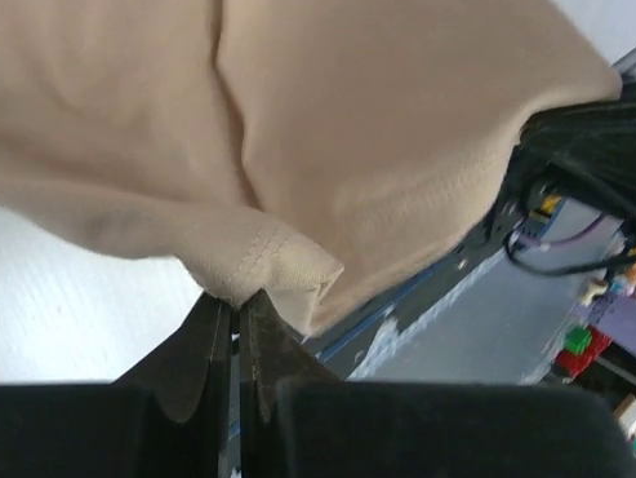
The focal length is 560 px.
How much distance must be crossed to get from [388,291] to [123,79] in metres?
0.27

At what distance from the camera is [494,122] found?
7.01 inches

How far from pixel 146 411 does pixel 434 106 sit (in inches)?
6.65

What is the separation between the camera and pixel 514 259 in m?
0.54

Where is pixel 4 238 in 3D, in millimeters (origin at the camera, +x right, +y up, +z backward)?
(-101, 0, -168)

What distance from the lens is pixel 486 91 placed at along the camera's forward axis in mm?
182

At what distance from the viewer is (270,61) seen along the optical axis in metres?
0.20

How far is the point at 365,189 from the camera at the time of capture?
18.7cm

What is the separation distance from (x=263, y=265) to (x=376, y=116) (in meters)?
0.09

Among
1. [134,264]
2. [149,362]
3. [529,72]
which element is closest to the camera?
[149,362]

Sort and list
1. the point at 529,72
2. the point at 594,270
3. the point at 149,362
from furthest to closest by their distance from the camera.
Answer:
the point at 594,270 > the point at 529,72 > the point at 149,362

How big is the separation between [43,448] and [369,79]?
0.18m

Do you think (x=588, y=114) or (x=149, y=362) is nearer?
(x=149, y=362)

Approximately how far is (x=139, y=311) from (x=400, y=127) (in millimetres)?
129

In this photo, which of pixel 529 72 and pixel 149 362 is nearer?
pixel 149 362

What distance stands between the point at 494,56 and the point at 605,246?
651 millimetres

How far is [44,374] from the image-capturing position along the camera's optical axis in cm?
20.7

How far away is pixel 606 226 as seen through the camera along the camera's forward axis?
71.9 cm

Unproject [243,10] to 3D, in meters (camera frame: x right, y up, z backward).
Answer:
(-0.025, 0.077, -0.183)

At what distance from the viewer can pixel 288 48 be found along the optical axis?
19.8 centimetres

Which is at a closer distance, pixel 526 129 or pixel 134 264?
pixel 526 129

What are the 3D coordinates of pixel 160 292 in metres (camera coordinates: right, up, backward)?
(-0.068, -0.023, -0.233)

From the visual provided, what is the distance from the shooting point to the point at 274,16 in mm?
191
